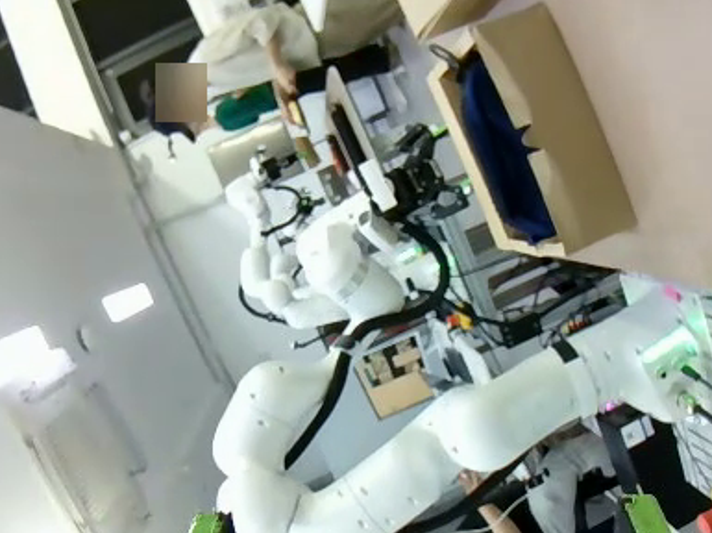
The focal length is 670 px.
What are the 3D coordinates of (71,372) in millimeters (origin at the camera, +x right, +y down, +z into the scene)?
(-1514, 529, 3328)

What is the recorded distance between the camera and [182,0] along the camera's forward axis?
5.947m

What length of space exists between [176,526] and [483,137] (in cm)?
350.5

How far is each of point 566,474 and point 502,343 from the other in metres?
0.724

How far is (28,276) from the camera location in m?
3.435

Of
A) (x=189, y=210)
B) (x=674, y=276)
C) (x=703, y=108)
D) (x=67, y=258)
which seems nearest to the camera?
(x=703, y=108)

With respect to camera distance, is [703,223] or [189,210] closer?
[703,223]

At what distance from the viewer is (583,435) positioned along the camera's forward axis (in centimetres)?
266.0

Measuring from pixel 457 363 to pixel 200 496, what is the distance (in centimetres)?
213.6

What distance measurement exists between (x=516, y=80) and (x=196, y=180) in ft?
19.149

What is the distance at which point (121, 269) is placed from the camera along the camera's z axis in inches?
190.94

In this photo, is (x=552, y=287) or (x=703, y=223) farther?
(x=552, y=287)

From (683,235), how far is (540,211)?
0.177 m

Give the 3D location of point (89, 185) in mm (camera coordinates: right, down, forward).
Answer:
(-2082, -670, 5008)

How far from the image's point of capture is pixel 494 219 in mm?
832

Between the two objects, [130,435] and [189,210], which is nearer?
[130,435]

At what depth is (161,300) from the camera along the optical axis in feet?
17.848

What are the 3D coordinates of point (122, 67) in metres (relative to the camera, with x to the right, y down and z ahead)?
(-2.215, -1.939, 6.027)

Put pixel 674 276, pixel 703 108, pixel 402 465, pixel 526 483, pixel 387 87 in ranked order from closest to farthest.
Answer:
pixel 703 108 → pixel 674 276 → pixel 402 465 → pixel 526 483 → pixel 387 87

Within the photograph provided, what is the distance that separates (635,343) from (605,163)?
354mm

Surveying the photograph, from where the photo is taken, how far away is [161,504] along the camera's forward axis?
3.600 meters

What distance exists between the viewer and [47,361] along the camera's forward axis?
3.151m

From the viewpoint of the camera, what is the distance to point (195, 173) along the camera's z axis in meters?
6.184
